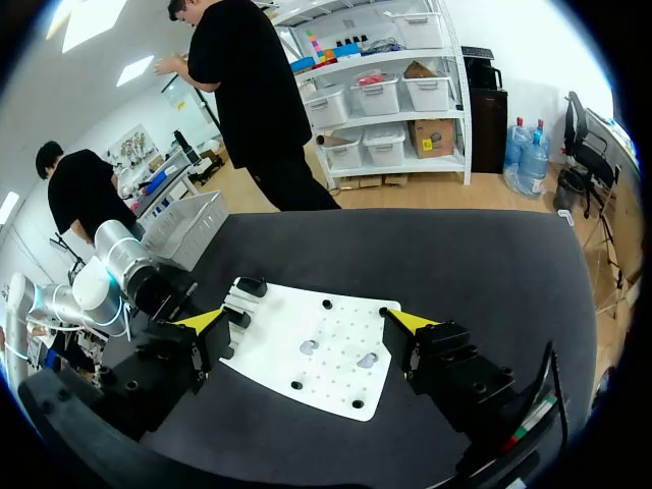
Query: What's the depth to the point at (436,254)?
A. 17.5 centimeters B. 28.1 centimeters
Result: B
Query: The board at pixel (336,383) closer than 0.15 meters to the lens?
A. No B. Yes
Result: A
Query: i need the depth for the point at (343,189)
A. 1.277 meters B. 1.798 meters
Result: B
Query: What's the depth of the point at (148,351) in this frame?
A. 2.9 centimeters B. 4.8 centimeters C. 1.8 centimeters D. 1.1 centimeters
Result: B
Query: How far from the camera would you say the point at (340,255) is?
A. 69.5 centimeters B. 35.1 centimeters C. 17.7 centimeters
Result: B
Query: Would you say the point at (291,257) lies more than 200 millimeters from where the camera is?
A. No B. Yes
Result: B
